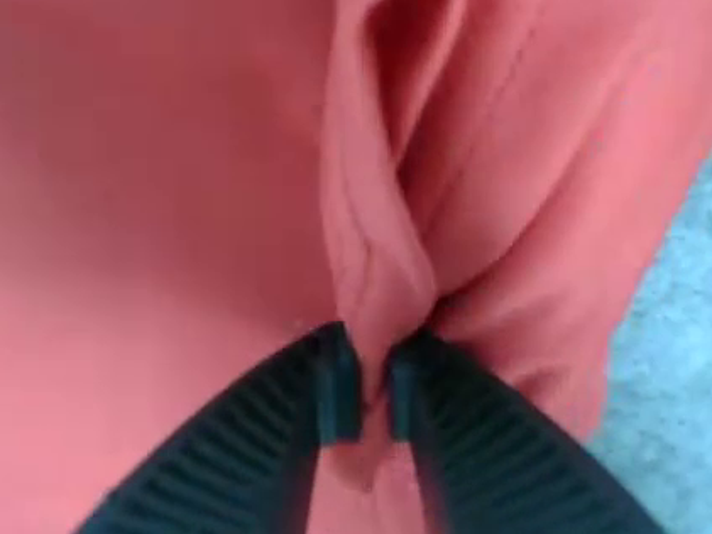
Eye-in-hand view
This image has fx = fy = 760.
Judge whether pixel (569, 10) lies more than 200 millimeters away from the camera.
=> no
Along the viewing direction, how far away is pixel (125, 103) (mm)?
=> About 118 millimeters from the camera.
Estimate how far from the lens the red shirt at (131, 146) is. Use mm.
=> Its depth is about 121 millimeters.
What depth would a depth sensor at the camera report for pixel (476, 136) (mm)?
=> The depth is 109 millimeters.
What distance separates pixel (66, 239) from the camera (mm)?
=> It's roughly 129 millimeters from the lens.
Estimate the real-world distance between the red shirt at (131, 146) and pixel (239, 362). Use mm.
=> Just about 43 millimeters.
